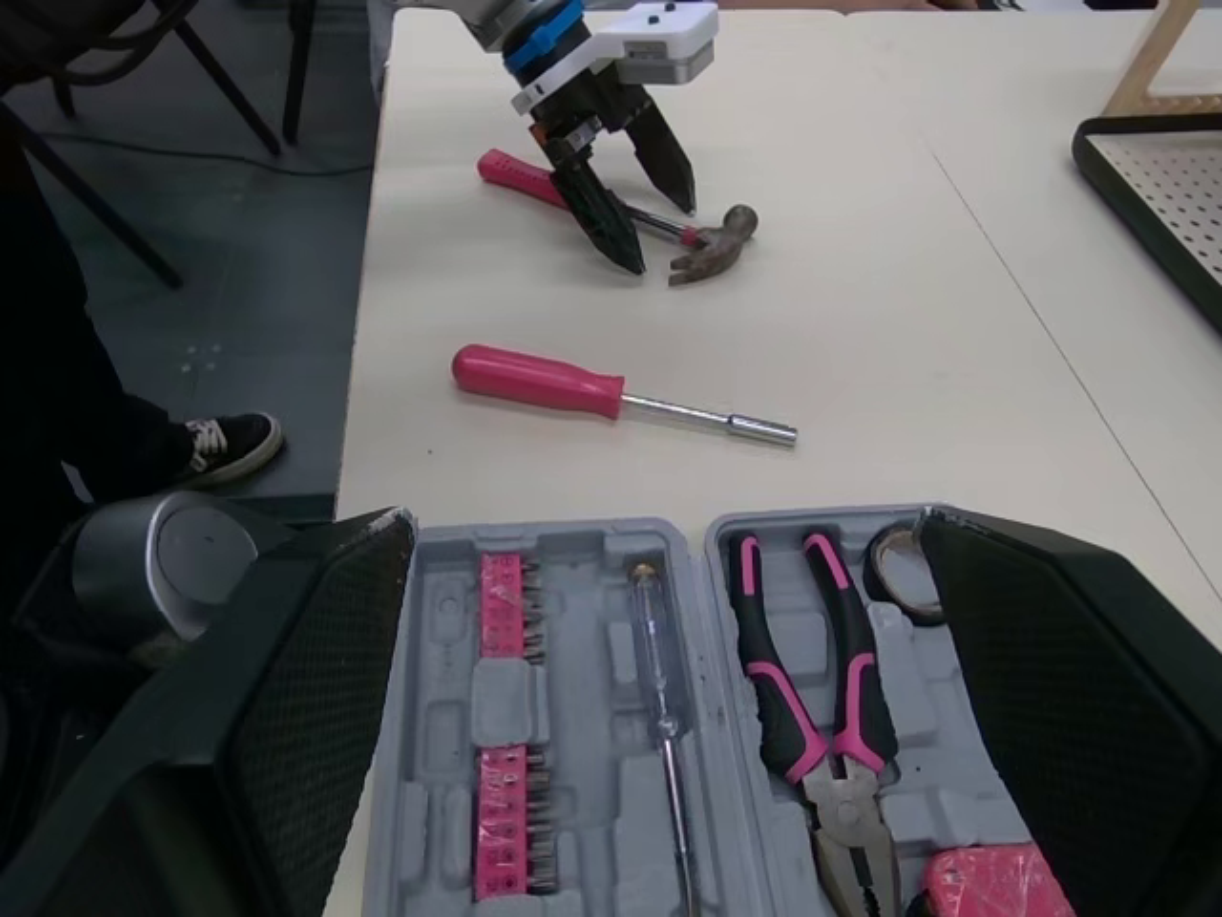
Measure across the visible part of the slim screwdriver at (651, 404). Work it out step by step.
Actual size ≈ 17.2 cm
Opposite edges: (452, 363), (796, 434)
Size in pixels = √((796 − 452)² + (434 − 363)²) = 351 px
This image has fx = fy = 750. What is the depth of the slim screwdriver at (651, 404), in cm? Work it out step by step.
Depth = focal length × actual size ÷ size in pixels = 750 × 17.2 ÷ 351 = 36.8 cm
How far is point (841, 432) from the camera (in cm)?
36.9
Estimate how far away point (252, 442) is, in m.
1.168
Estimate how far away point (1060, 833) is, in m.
0.073
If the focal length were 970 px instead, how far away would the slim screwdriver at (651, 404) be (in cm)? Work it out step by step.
Depth = focal length × actual size ÷ size in pixels = 970 × 17.2 ÷ 351 = 47.5 cm
